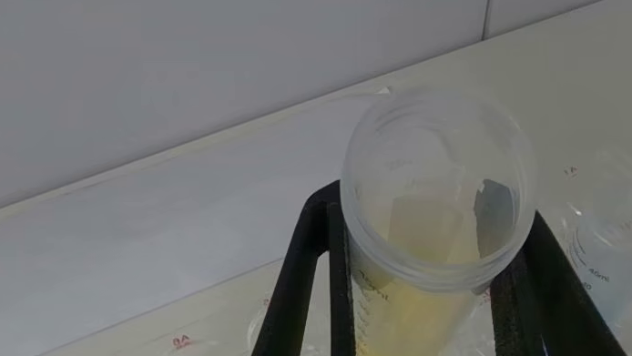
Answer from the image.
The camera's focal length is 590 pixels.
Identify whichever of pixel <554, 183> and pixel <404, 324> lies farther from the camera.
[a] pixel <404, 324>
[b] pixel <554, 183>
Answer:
[b] pixel <554, 183>
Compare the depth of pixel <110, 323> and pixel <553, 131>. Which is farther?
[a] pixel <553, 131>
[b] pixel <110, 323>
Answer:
[a] pixel <553, 131>
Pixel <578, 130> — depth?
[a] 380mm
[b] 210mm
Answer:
[a] 380mm
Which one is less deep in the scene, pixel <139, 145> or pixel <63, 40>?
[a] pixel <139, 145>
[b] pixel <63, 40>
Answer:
[b] pixel <63, 40>
